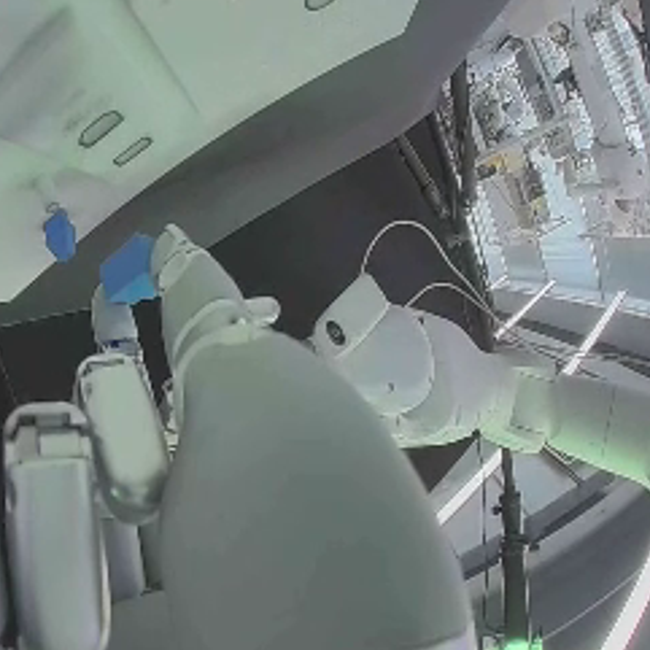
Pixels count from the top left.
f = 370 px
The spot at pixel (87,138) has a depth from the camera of 5.6 inches.
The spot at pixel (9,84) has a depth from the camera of 3.3 inches.
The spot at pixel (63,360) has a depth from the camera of 30.4 inches.
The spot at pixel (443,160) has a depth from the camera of 29.2 inches.
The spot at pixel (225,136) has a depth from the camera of 10.3 inches.
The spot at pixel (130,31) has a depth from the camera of 4.4 inches.
